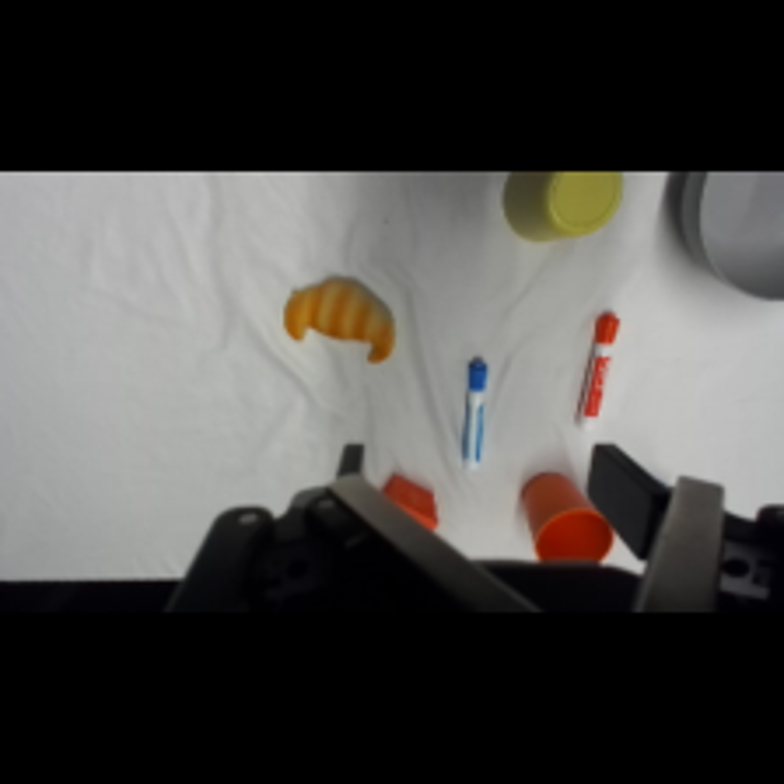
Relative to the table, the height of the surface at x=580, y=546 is 5.6 centimeters.
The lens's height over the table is 42.3 centimeters.
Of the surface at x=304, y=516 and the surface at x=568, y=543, the surface at x=304, y=516 is higher.
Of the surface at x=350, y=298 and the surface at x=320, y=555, the surface at x=320, y=555 is higher.
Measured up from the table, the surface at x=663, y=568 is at 36.5 centimeters.
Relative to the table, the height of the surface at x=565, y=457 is 0.0 centimeters.
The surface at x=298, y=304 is 1.5 centimeters above the table.
